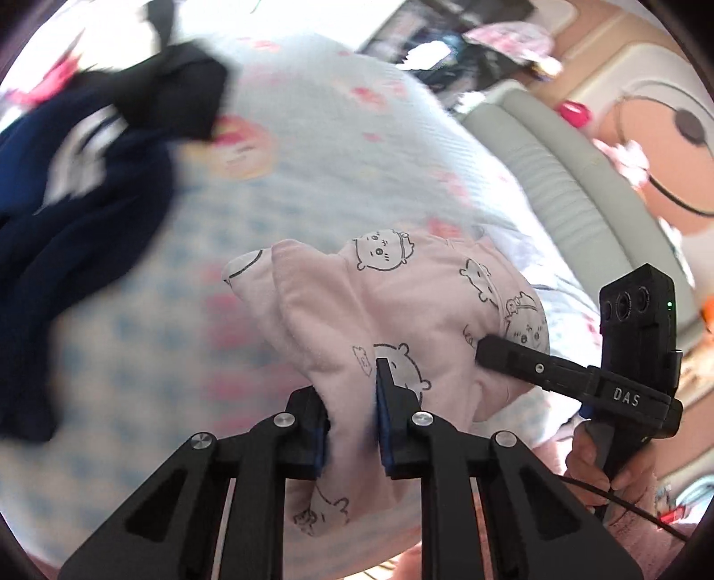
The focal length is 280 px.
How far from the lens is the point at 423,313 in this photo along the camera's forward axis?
0.136 m

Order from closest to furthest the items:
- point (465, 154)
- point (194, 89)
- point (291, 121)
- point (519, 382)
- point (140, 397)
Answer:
point (140, 397) → point (519, 382) → point (194, 89) → point (291, 121) → point (465, 154)

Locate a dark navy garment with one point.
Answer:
(67, 213)

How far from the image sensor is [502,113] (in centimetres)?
104.0

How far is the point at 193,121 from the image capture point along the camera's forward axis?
0.669ft

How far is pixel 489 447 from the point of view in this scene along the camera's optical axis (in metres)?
0.065

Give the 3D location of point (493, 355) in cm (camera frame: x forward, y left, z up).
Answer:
(14.0, -8.3, -3.5)

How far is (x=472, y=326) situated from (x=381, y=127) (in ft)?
1.827

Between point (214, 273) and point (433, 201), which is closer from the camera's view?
point (214, 273)

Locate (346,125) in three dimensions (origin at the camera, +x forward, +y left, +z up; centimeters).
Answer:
(43.3, 0.7, 31.0)

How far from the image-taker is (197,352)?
5.21 inches

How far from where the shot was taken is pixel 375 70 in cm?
76.8

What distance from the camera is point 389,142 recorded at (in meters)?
0.503

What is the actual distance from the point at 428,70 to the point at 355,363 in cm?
231.0

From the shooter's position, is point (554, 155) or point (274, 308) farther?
point (554, 155)

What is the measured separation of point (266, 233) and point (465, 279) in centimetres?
15.1

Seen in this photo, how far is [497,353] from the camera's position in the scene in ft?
0.458

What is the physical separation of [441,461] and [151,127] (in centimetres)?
33.1

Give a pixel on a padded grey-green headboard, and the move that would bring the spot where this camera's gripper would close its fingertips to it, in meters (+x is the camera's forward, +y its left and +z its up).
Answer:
(566,187), offset (0.624, -0.834, 0.450)
